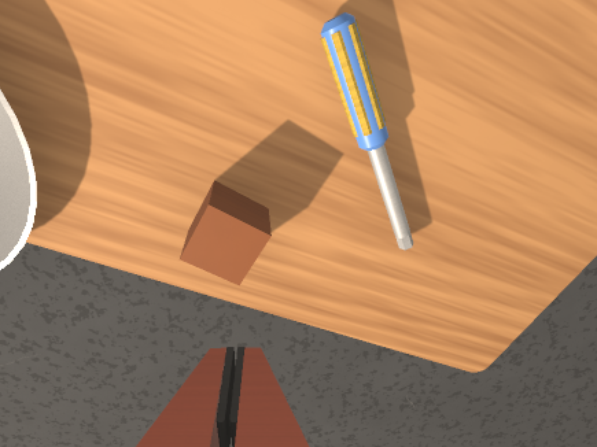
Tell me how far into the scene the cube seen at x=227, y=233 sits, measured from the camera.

19.8 centimetres

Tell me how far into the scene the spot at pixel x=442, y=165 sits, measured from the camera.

23.6 centimetres

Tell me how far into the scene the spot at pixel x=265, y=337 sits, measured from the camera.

28.0 centimetres

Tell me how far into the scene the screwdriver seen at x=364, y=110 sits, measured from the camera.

20.0 centimetres

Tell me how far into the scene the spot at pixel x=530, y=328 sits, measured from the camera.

30.5 centimetres

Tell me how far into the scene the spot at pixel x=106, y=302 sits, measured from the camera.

25.1 centimetres

